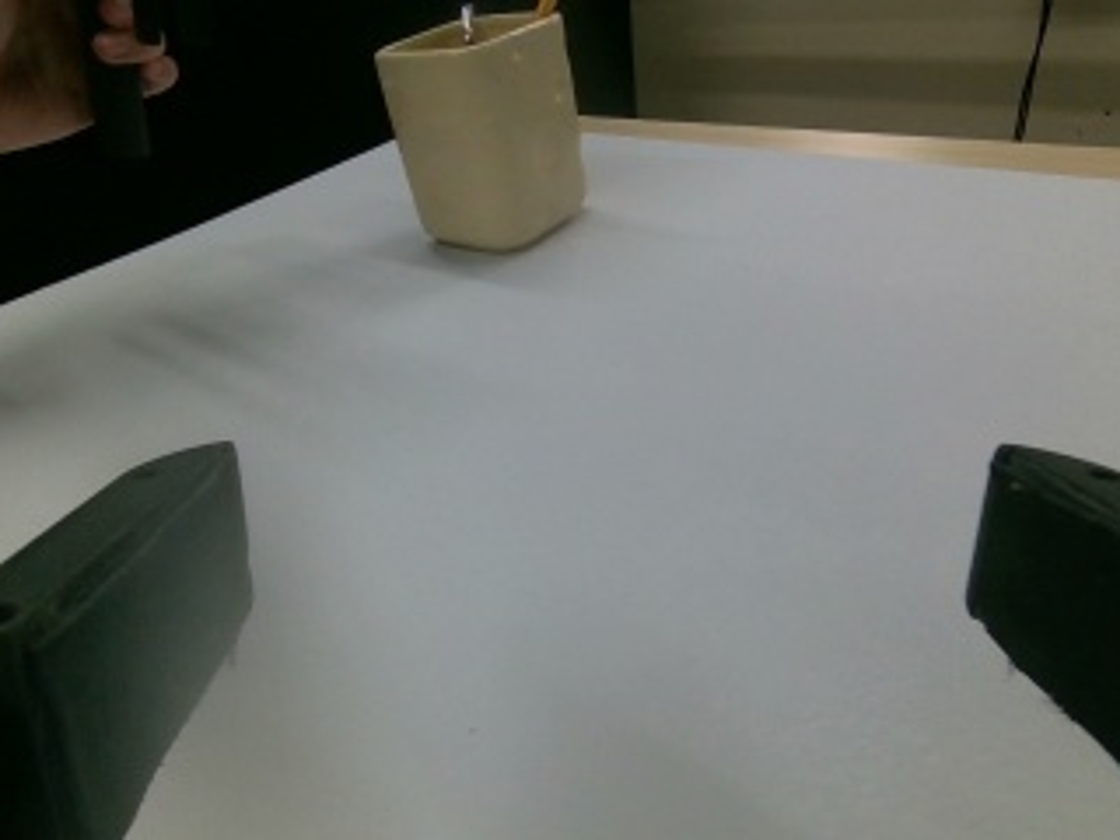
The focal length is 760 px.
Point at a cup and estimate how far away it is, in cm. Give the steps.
Pixel: (484, 127)
Edges: (395, 143), (575, 113)
Apparent span = √((575 - 395)² + (143 - 113)²) = 182 px
Physical span ≈ 10.0 cm
Depth = focal length · physical span / apparent span = 760 · 10.0 / 182 = 41.8 cm
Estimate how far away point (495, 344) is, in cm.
35.0
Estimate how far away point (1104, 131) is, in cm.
122.7
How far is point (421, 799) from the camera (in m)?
0.18
